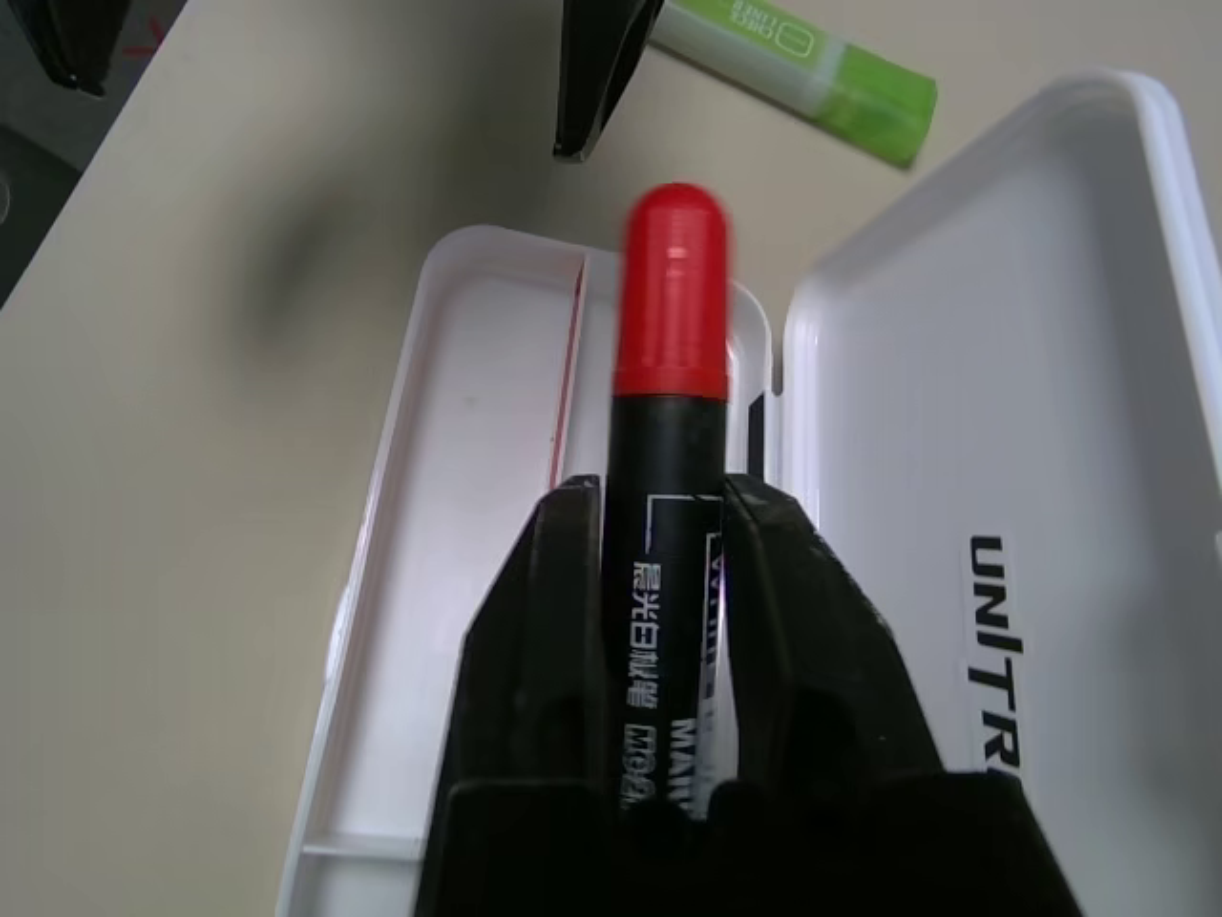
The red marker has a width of 17 millimeters.
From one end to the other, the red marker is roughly 91 millimeters.
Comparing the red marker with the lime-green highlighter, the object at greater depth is the lime-green highlighter.
